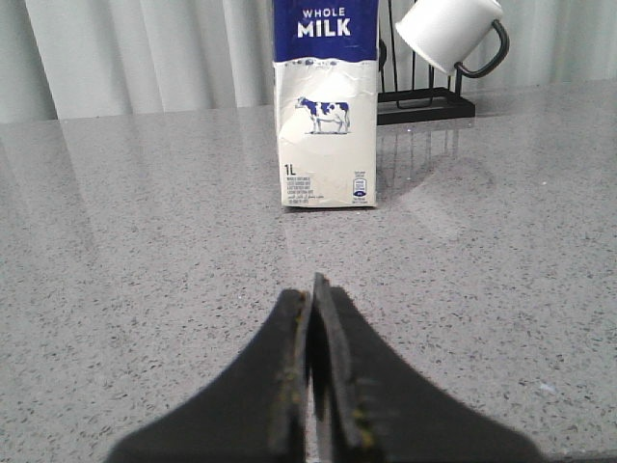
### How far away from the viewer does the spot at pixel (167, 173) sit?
0.485 meters

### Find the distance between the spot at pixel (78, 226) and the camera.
0.382 meters

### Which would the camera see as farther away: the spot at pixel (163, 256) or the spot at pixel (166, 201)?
The spot at pixel (166, 201)

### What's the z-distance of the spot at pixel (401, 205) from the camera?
0.366 meters

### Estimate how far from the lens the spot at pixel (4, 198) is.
0.455 meters

